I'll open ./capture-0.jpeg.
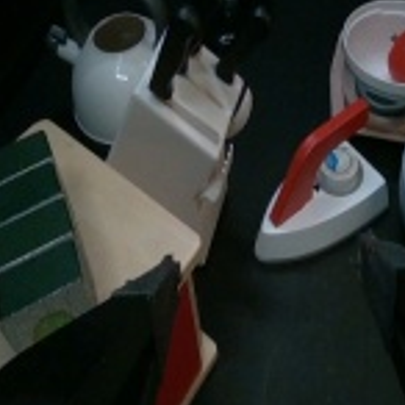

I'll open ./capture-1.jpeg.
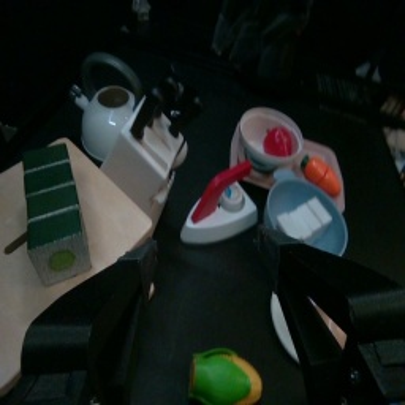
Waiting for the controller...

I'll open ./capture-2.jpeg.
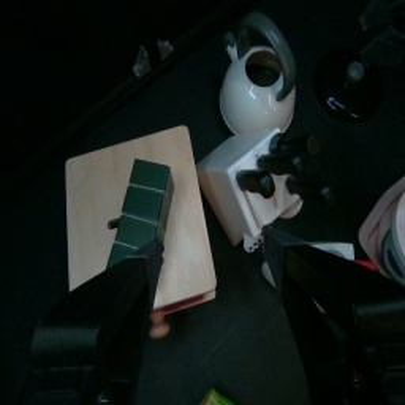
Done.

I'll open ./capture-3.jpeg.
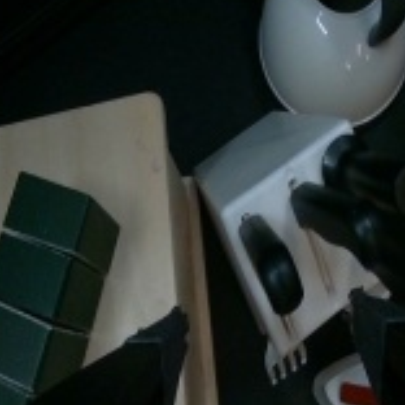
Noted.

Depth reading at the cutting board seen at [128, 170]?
Roughly 22.8cm.
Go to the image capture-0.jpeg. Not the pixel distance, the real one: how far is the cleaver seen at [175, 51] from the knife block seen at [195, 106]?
I'd say 4.3cm.
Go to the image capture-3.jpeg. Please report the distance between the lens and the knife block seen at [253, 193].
Roughly 18.8cm.
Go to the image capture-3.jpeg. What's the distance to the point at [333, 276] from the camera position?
I'd estimate 19.5cm.
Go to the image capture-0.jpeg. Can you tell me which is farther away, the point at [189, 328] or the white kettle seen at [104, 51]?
That's the white kettle seen at [104, 51].
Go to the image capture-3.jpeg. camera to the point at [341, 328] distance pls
It's roughly 28.9cm from the lens.
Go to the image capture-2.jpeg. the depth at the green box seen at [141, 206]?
Depth: 23.2cm.
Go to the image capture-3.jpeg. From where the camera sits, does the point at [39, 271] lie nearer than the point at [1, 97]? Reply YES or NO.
YES.
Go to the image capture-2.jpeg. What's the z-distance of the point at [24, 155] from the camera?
Looks like 40.6cm.
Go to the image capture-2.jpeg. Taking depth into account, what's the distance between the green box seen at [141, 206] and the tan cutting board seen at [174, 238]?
Somewhere around 4.7cm.
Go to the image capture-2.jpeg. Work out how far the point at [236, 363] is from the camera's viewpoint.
I'd say 32.5cm.
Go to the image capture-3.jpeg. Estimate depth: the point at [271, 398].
Roughly 28.7cm.
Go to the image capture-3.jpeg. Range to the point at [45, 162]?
I'd estimate 23.8cm.
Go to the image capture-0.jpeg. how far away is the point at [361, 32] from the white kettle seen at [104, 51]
It's about 27.2cm.
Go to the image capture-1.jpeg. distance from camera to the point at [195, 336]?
Close to 30.3cm.
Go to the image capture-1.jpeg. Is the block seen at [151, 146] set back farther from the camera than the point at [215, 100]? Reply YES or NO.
NO.
